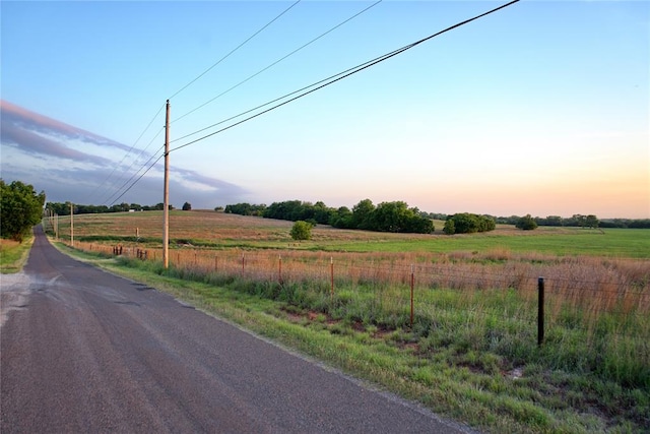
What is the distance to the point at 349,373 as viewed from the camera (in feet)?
20.2

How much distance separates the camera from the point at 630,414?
4758 mm

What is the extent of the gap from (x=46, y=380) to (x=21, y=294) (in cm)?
1091

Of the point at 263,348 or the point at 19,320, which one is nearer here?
the point at 263,348

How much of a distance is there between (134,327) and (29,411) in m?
4.41

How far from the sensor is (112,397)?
514 cm

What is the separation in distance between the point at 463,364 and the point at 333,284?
6971 millimetres

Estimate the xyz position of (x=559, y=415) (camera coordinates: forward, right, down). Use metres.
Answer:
(4.71, 2.65, 2.24)

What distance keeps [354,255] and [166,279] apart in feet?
68.2

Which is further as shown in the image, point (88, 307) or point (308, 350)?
point (88, 307)

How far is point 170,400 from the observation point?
5.04 metres

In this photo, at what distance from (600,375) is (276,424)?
4.52 meters

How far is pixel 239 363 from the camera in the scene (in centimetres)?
658

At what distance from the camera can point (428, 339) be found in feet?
25.2

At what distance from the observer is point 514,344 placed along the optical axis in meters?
6.91

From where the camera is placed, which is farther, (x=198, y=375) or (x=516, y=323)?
(x=516, y=323)

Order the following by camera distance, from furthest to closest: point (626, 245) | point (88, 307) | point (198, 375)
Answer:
point (626, 245), point (88, 307), point (198, 375)

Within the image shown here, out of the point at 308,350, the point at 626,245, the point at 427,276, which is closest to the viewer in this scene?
the point at 308,350

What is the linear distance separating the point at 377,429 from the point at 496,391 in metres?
2.04

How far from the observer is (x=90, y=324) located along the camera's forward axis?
9.38 metres

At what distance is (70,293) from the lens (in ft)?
48.4

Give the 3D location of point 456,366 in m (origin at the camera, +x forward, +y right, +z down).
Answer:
(6.55, 2.07, 2.35)

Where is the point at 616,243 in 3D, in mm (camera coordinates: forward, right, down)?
(61125, 42854, 3876)
